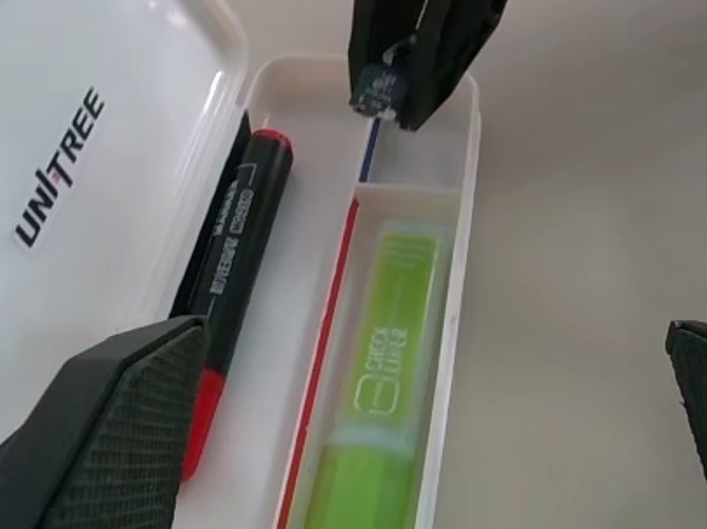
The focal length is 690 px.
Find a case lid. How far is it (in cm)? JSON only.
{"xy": [35, 154], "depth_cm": 17.2}
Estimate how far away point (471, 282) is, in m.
0.21
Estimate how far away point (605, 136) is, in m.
0.24
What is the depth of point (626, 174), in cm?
23.4
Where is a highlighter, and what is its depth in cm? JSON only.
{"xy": [356, 519], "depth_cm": 18.2}
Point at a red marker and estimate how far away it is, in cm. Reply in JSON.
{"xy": [244, 223], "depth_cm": 22.0}
